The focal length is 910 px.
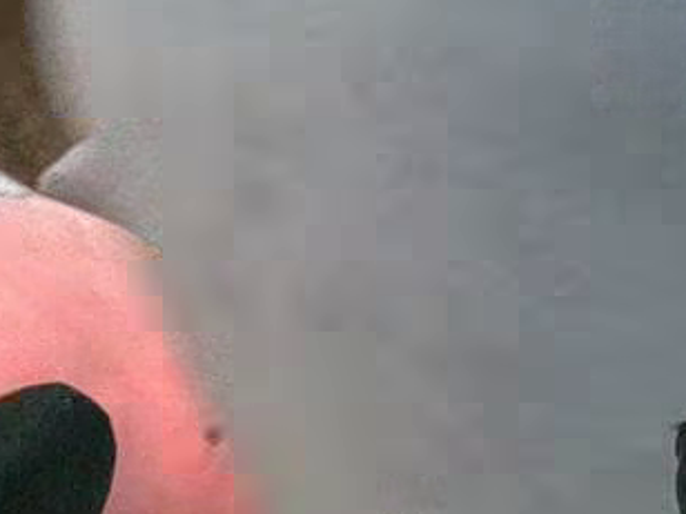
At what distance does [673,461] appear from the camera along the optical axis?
10.7 cm

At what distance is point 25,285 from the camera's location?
420mm

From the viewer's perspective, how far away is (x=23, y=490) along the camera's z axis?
7.5 cm

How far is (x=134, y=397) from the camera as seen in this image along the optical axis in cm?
42.0

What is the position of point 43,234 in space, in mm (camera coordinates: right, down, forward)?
(-152, -11, 462)

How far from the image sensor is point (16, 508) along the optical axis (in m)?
0.074

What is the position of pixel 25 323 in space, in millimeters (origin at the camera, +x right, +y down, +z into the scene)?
(-143, 30, 405)

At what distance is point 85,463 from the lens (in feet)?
0.293

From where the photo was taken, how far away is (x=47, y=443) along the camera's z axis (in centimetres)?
8.0

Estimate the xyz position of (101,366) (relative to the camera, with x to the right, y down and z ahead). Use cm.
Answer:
(-11.3, 5.1, 41.8)

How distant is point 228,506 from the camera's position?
0.433 meters

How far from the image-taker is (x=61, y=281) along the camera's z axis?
436mm
